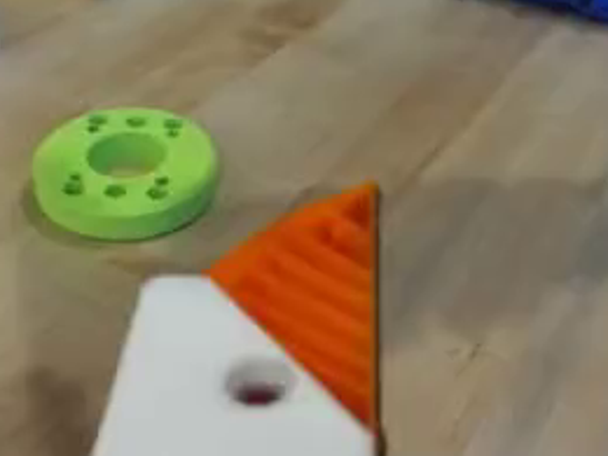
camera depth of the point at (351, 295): 14.2 cm.
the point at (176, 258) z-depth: 40.3 cm.
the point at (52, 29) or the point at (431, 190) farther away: The point at (52, 29).
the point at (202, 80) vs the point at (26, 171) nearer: The point at (26, 171).
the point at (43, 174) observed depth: 41.5 cm.
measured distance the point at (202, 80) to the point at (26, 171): 12.4 cm.
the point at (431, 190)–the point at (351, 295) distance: 31.6 cm.
